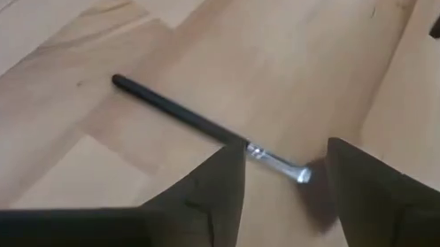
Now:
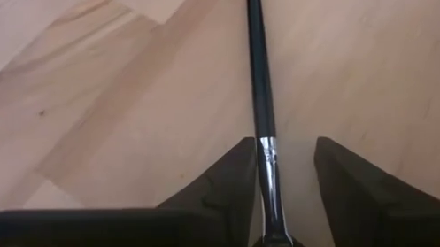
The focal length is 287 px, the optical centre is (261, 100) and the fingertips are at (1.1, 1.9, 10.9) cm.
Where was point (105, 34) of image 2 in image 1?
[128, 29]
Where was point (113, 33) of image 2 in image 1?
[135, 29]
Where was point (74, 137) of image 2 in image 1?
[107, 105]
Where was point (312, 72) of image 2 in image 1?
[276, 78]
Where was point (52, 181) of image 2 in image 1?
[91, 136]
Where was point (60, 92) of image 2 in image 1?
[93, 69]
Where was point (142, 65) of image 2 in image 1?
[158, 57]
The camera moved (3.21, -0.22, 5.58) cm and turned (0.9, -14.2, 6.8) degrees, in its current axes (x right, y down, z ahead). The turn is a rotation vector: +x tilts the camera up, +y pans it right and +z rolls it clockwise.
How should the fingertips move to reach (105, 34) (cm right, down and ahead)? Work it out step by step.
In image 1: (128, 29)
Lens distortion: small
With the camera's turn undone = (128, 29) rotated by (-0.9, 14.2, -6.8) degrees = (201, 50)
Disparity in x = 201 - 105 = 96 px
Pixels from centre = 201 - 261 = -60 px
Depth = (focal length × move right - pixels from centre × move ahead) / disparity = (287 × 3.21 - (-60) × 5.58) / 96 = (921.27 - (-334.8)) / 96 = 1256.07 / 96 = 13.1 cm
Right of the camera = (x - centre x) × depth / focal length = (105 - 261) × 13.1 / 287 = -7.1 cm
Down from the camera = (y - centre y) × depth / focal length = (34 - 100) × 13.1 / 287 = -3.0 cm
From the fingertips = (right, down, depth) - fingertips = (-7.1, -3.0, 13.1) - (1.1, 1.9, 10.9) = (-8.2, -4.9, 2.2) cm
Would closing now pinch that exact spot? no
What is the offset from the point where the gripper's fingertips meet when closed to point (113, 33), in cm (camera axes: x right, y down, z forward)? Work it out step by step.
In image 1: (135, 29)
Lens distortion: small
With the camera's turn undone = (135, 29) rotated by (-0.9, 14.2, -6.8) degrees = (207, 49)
Disparity in x = 207 - 113 = 94 px
Pixels from centre = 207 - 261 = -54 px
Depth = (focal length × move right - pixels from centre × move ahead) / disparity = (287 × 3.21 - (-54) × 5.58) / 94 = (921.27 - (-301.32)) / 94 = 1222.59 / 94 = 13.0 cm
Right of the camera = (x - centre x) × depth / focal length = (113 - 261) × 13.0 / 287 = -6.7 cm
Down from the camera = (y - centre y) × depth / focal length = (33 - 100) × 13.0 / 287 = -3.0 cm
From the fingertips = (right, down, depth) - fingertips = (-6.7, -3.0, 13.0) - (1.1, 1.9, 10.9) = (-7.8, -4.9, 2.1) cm
Would closing now pinch that exact spot? no
